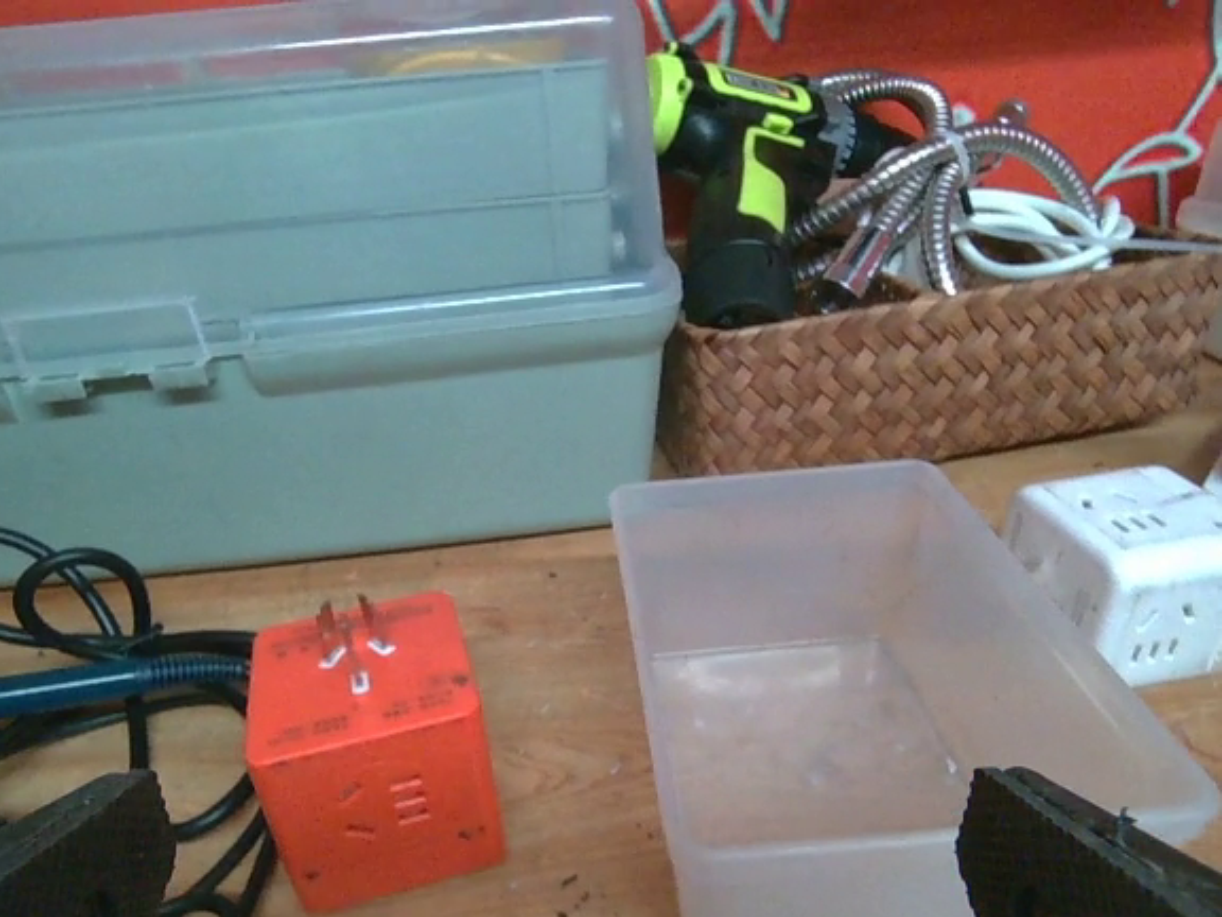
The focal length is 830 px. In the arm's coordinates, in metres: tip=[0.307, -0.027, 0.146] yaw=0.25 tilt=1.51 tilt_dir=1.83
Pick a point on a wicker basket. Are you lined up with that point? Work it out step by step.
Wicker basket: at (928, 376)
Where the gripper would land, going straight down: below the picture
Gap right in the picture ≈ 0.160 m
Gap up in the picture ≈ 0.292 m
Picture right, in the arm's axes = (cos(yaw), sin(yaw)) = (cos(0.25), sin(0.25)) = (0.969, 0.247)
Picture up, in the arm's axes = (-sin(yaw), cos(yaw)) = (-0.247, 0.969)
Move = gap right · picture right + gap up · picture up = 0.160 · (0.969, 0.247) + 0.292 · (-0.247, 0.969) = (0.083, 0.322) m
New position = tip + move = (0.307, -0.027) + (0.083, 0.322) = (0.390, 0.295) m
Length of the move = √(0.083² + 0.322²) = 0.333 m
Lined up (within 0.02 m)? 0.333 ≥ 0.02, so no
